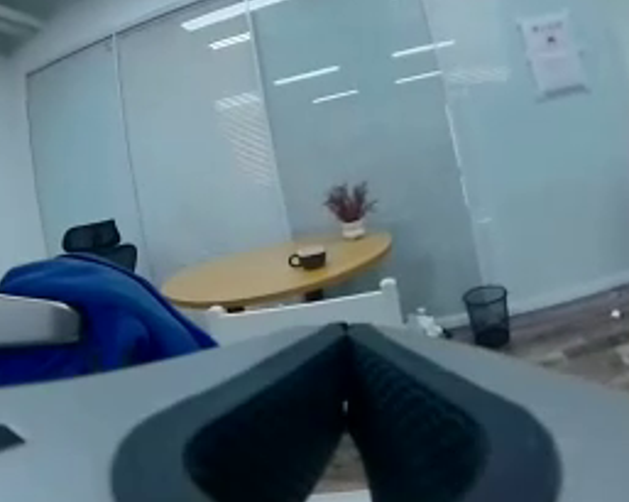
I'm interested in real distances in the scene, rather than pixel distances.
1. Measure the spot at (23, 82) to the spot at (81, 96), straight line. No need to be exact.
Approximately 78 centimeters.
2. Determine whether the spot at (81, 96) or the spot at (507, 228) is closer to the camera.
The spot at (507, 228) is the nearer one.
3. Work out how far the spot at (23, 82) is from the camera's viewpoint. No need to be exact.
252 centimeters from the camera.
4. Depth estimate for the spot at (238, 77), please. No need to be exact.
Close to 209 centimeters.
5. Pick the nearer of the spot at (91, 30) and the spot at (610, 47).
The spot at (610, 47), by the look of it.
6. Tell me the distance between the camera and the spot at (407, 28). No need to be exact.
178 centimeters from the camera.
